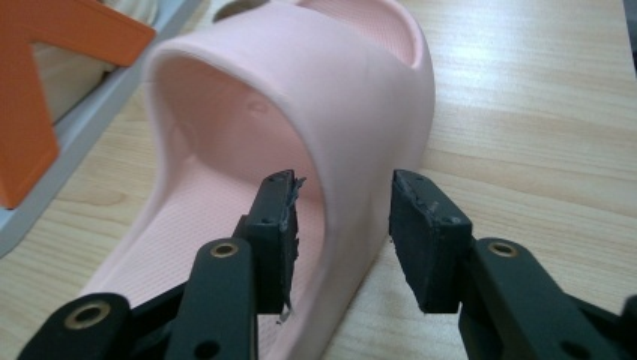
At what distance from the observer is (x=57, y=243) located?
168 mm

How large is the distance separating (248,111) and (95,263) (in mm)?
107

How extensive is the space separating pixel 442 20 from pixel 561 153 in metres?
0.118

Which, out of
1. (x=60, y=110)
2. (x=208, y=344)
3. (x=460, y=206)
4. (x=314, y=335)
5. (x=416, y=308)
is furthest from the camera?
(x=60, y=110)

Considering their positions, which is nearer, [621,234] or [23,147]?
[621,234]

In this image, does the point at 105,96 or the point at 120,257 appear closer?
the point at 120,257

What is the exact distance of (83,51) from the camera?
184 millimetres

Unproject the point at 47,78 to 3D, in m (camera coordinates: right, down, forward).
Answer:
(-0.152, -0.057, 0.183)

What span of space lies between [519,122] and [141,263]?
203 millimetres

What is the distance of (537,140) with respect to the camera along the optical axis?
16.4cm

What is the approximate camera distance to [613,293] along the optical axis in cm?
12.6

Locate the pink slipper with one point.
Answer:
(301, 135)

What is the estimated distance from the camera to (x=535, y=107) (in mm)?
174

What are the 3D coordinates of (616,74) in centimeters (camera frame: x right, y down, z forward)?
(16.4, -5.8, 17.8)

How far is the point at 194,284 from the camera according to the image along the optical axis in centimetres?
5.9

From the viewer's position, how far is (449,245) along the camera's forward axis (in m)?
0.071

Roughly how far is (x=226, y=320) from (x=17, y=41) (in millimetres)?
185

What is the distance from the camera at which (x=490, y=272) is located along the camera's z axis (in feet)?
0.203
